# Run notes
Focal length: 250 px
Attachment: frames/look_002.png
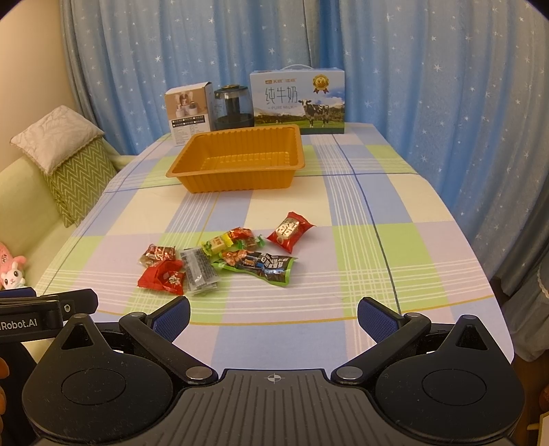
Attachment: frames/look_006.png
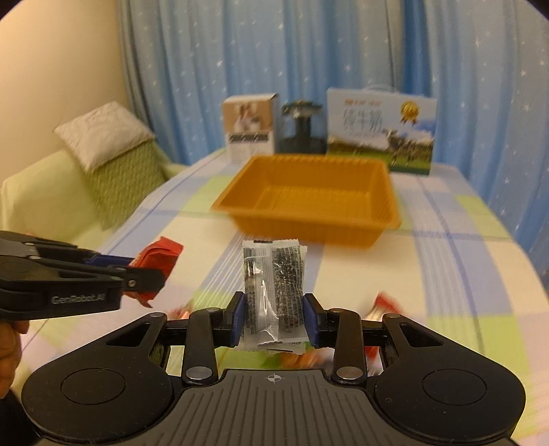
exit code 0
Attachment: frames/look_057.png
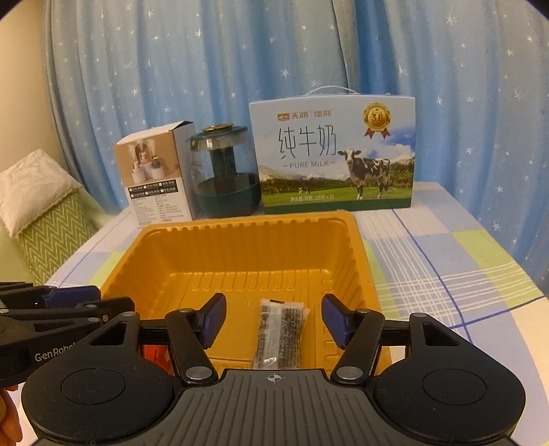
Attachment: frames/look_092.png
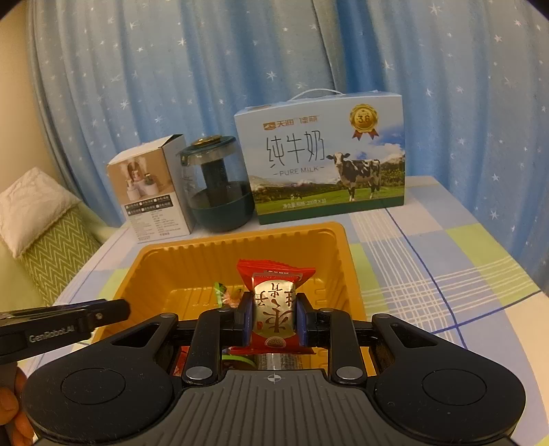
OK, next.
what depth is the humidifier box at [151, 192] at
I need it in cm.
44.3
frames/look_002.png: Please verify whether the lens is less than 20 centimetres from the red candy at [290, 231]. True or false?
false
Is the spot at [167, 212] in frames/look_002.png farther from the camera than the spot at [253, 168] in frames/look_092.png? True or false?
true
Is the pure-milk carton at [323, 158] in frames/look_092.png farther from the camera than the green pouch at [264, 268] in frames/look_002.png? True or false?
true
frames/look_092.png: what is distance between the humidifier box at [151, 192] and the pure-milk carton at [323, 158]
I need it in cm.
31.7
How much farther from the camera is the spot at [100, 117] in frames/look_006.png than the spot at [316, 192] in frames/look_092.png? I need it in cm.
58.7
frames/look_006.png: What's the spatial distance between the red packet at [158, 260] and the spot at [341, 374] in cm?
17.6
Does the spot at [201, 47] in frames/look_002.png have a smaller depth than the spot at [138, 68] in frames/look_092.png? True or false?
false
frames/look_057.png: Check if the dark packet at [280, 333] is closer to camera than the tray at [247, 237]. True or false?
true
